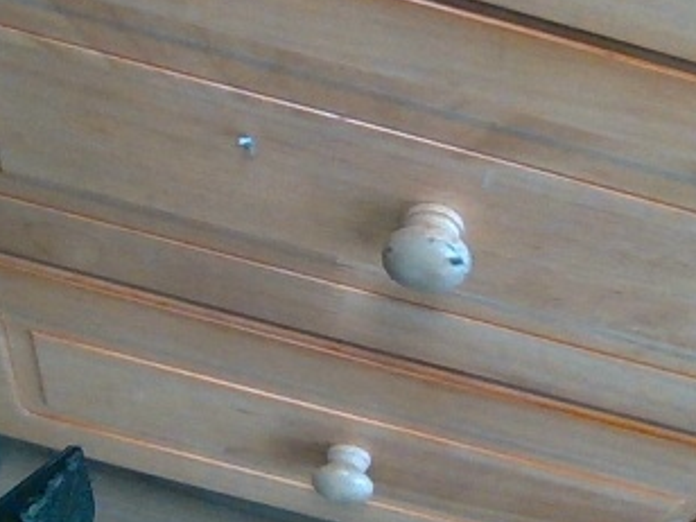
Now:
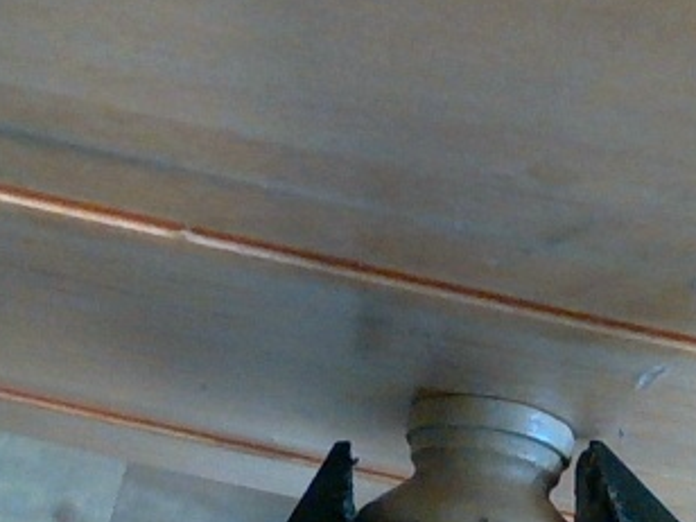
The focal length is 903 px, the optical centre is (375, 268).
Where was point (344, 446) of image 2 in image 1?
on the gripper
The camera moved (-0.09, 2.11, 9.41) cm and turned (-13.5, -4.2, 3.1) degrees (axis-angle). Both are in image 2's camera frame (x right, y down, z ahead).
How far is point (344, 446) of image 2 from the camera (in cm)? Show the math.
Match in image 1: it moves with the camera, so can't triangulate
Depth ≈ 9.3 cm
